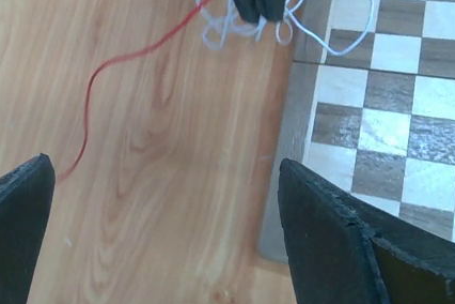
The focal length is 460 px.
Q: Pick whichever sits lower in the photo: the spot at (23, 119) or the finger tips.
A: In the photo, the finger tips appear lower than the spot at (23, 119).
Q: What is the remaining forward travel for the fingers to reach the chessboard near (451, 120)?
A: 10.6 cm along the approach axis.
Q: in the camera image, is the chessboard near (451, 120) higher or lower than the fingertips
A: The chessboard near (451, 120) is higher in the camera image.
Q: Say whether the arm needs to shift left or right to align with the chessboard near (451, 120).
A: Right for the chessboard near (451, 120).
